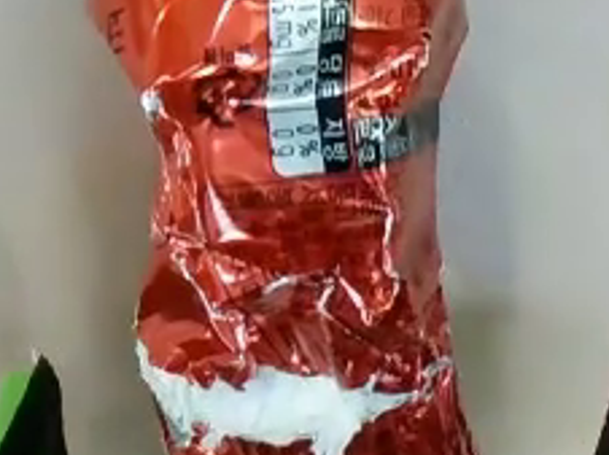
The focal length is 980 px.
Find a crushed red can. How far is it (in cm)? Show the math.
Position in the image: (313, 370)
Edge pixels: (135, 342), (446, 308)
Size in pixels = √((446 − 135)² + (342 − 308)²) = 313 px
Real size ≈ 4.2 cm
Depth = focal length × real size ÷ size in pixels = 980 × 4.2 ÷ 313 = 13.2 cm
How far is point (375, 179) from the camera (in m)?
0.119
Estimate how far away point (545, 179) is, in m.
0.166
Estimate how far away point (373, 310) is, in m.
0.121
